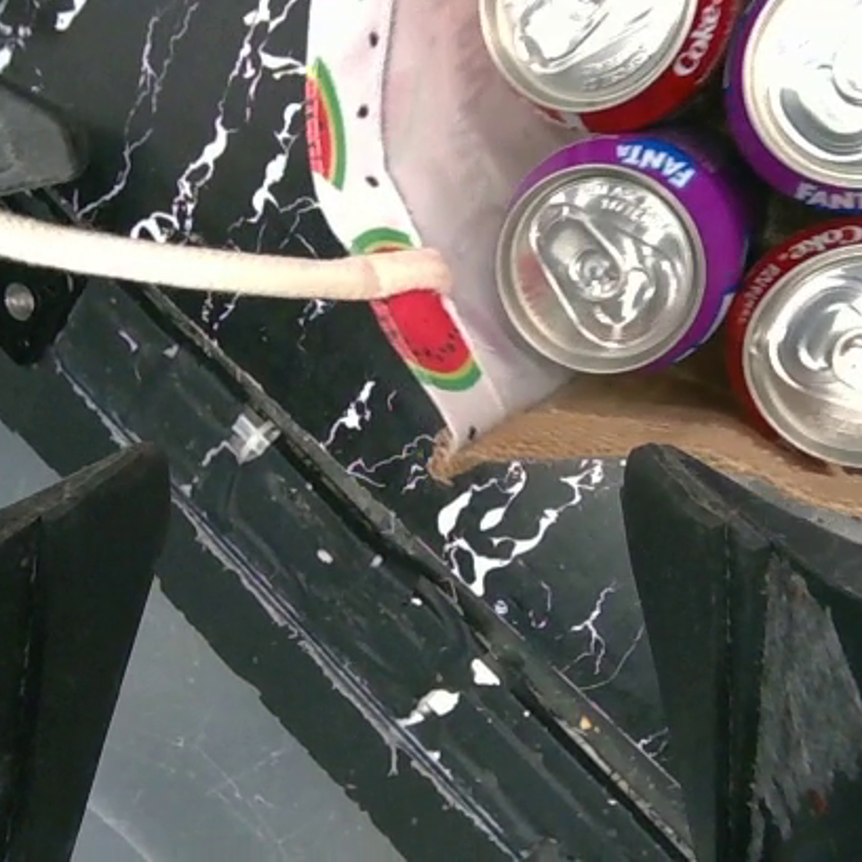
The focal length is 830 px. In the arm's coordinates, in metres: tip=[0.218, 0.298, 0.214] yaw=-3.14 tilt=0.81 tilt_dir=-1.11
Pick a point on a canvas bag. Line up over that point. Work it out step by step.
Canvas bag: at (424, 144)
Going straight down, the gripper lands at: (526, 381)
Offset right in the image ≈ -0.031 m
Offset up in the image ≈ 0.061 m
Image right, in the arm's axes = (cos(yaw), sin(yaw)) = (cos(-3.14), sin(-3.14)) = (-1.000, -0.002)
Image up, in the arm's axes = (-sin(yaw), cos(yaw)) = (0.002, -1.000)
Move = offset right × image right + offset up × image up = -0.031 × (-1.000, -0.002) + 0.061 × (0.002, -1.000) = (0.031, -0.061) m
Target = tip + move = (0.218, 0.298) + (0.031, -0.061) = (0.249, 0.237) m
Length of the move = √(0.031² + (-0.061)²) = 0.068 m
Lined up already (within 0.02 m)? 0.068 ≥ 0.02, so no
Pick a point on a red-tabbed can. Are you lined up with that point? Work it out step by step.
Red-tabbed can: at (612, 7)
Going straight down, the gripper lands at: (526, 381)
Offset right in the image ≈ 0.018 m
Offset up in the image ≈ 0.092 m
Image right, in the arm's axes = (cos(yaw), sin(yaw)) = (cos(-3.14), sin(-3.14)) = (-1.000, -0.002)
Image up, in the arm's axes = (-sin(yaw), cos(yaw)) = (0.002, -1.000)
Move = offset right × image right + offset up × image up = 0.018 × (-1.000, -0.002) + 0.092 × (0.002, -1.000) = (-0.018, -0.092) m
Target = tip + move = (0.218, 0.298) + (-0.018, -0.092) = (0.200, 0.206) m
Length of the move = √((-0.018)² + (-0.092)²) = 0.094 m
Lined up (within 0.02 m)? 0.094 ≥ 0.02, so no
